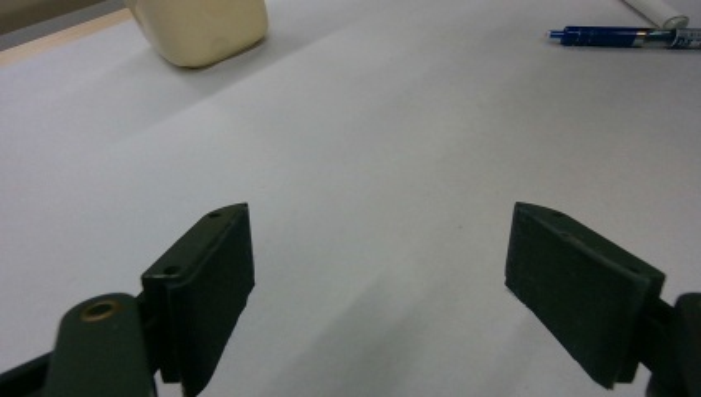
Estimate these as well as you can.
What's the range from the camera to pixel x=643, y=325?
6.3cm from the camera.
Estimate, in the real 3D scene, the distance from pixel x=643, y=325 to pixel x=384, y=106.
Somewhere around 18.4cm.
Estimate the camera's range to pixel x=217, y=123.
I'd estimate 22.6cm.
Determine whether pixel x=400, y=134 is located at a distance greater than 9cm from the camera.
yep
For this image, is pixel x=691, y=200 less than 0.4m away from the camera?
yep
